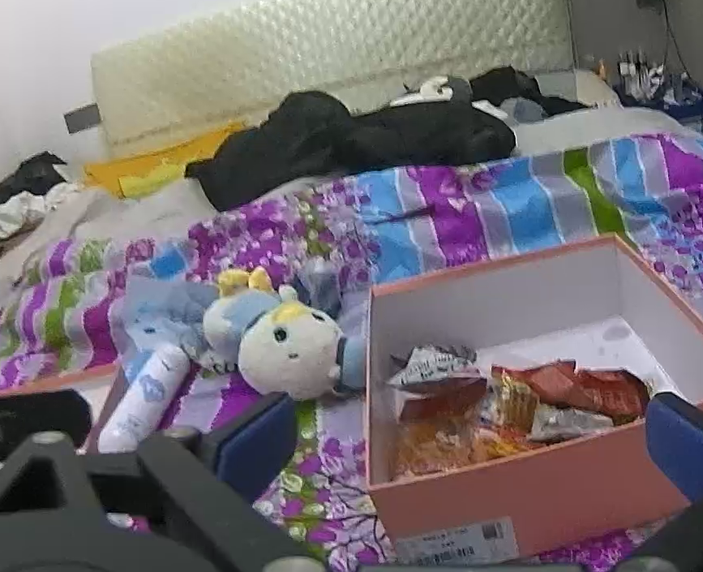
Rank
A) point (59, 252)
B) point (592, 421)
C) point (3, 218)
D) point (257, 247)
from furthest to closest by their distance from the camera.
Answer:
point (3, 218) > point (59, 252) > point (257, 247) > point (592, 421)

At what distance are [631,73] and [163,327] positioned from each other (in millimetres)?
2014

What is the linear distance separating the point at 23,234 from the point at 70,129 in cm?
53.7

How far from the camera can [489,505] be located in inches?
16.36

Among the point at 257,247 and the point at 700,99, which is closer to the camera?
the point at 257,247

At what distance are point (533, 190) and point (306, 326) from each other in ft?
1.56

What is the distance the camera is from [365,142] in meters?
1.16

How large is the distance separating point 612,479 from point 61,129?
249.6cm

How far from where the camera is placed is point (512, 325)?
72.9 cm

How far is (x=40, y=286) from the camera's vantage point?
1144 mm

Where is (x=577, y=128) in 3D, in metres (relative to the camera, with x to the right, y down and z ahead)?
(0.499, -0.354, 1.244)

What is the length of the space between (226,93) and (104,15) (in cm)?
64.3

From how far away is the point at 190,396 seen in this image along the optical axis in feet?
2.66

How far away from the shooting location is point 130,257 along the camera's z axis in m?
1.14

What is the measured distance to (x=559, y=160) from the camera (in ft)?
3.23

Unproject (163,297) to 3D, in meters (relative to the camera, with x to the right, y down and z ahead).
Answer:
(-0.291, 0.019, 0.896)

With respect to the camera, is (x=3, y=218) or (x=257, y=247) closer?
(x=257, y=247)

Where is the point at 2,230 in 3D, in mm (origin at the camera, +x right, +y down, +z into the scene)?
(-1326, -185, 1979)

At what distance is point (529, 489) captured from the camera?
0.41m

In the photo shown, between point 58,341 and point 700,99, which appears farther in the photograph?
point 700,99

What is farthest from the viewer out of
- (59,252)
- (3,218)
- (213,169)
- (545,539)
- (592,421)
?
(3,218)

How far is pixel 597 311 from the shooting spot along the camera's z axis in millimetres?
715

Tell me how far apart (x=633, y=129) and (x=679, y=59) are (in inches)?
46.21
